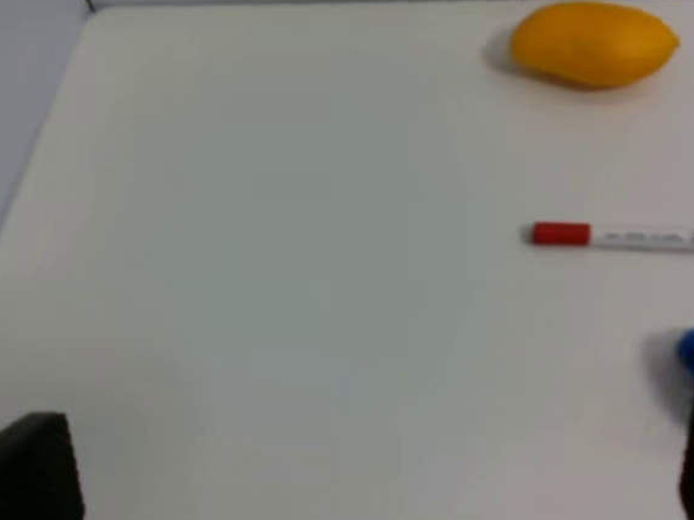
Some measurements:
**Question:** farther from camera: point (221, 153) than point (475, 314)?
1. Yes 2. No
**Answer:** 1

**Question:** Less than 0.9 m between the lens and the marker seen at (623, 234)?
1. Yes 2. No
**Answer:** 1

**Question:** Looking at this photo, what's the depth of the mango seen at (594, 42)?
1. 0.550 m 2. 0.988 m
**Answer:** 1

